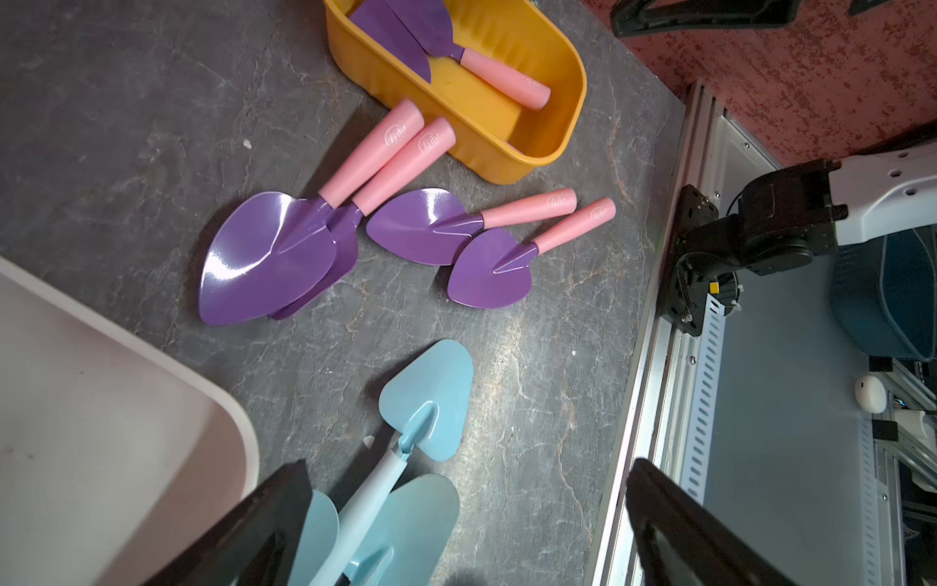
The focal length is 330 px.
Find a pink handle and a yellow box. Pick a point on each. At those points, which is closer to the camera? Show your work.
Pink handle: pixel (401, 123), depth ≈ 26.2 cm
Yellow box: pixel (512, 29), depth ≈ 35.0 cm
Comparison: 26.2 < 35.0
Answer: pink handle
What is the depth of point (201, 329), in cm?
23.0
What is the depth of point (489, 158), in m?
0.307
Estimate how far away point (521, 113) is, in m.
0.380
